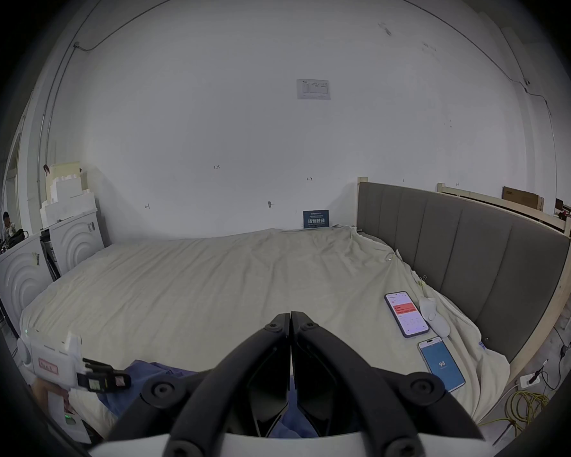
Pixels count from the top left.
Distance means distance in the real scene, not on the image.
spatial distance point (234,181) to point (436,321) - 123.5 cm
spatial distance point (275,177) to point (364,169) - 61.3 cm
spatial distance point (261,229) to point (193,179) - 59.9 cm
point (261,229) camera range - 125.4 cm
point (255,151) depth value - 111.0 cm
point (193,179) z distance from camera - 114.1 cm
